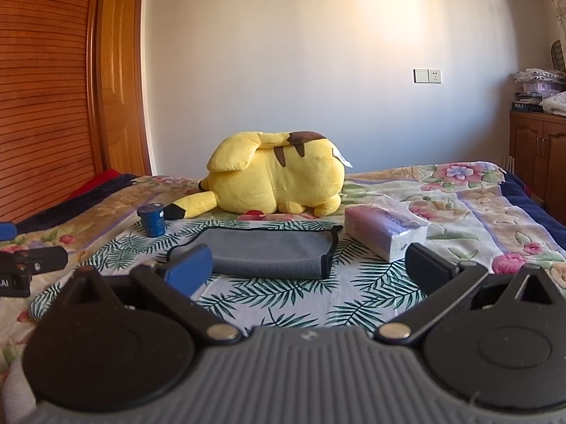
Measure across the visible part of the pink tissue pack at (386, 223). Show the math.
Physical span: about 9.9 cm
Endpoints: (369, 249), (400, 203)
Apparent span = sqrt((400 - 369)^2 + (249 - 203)^2) = 55 px
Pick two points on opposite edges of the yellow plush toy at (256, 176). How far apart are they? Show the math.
Physical span: about 21.0 cm
Endpoints: (256, 131), (257, 210)
Apparent span = sqrt((257 - 256)^2 + (210 - 131)^2) = 79 px
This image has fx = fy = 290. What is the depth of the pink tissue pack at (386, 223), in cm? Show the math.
Distance from the camera = focal length * physical span / apparent span = 290 * 9.9 / 55 = 52.2 cm
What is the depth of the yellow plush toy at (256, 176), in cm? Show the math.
Distance from the camera = focal length * physical span / apparent span = 290 * 21.0 / 79 = 77.1 cm
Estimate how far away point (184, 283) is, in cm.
9.9
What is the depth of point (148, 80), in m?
1.78
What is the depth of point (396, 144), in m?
1.68
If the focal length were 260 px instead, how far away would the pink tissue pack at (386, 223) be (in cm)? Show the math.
Distance from the camera = focal length * physical span / apparent span = 260 * 9.9 / 55 = 46.8 cm
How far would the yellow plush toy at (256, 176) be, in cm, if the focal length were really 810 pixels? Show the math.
Distance from the camera = focal length * physical span / apparent span = 810 * 21.0 / 79 = 215.3 cm
